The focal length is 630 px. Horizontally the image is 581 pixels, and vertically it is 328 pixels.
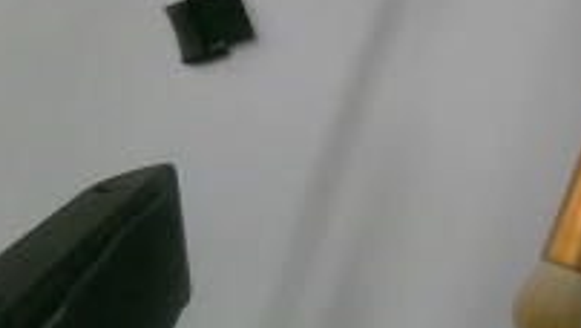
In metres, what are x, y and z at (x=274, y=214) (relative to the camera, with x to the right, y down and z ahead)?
(-0.004, 0.015, 0.195)

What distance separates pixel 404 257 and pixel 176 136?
0.266ft

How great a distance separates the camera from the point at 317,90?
209 millimetres

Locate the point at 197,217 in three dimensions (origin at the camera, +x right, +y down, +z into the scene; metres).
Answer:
(-0.027, 0.016, 0.197)

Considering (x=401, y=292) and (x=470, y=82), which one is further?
(x=470, y=82)

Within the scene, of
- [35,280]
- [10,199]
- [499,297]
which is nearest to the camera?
[35,280]

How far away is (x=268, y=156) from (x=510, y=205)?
7.8 centimetres

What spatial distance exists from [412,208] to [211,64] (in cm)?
8.3

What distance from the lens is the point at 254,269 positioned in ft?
0.62

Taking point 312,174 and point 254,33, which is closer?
point 312,174

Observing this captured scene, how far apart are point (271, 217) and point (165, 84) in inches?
2.28

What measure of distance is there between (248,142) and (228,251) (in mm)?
35

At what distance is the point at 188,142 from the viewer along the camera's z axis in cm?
20.6

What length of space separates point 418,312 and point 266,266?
47mm

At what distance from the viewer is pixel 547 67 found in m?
0.20

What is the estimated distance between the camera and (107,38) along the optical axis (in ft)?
0.73

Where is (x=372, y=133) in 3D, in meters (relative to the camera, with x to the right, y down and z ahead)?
(0.027, -0.010, 0.201)

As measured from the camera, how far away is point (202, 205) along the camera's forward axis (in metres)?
0.20

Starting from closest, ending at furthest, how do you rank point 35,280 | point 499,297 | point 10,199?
point 35,280, point 499,297, point 10,199

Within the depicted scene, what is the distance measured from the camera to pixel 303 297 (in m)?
0.18

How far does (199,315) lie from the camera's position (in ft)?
0.61

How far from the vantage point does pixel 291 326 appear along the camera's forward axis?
182 mm
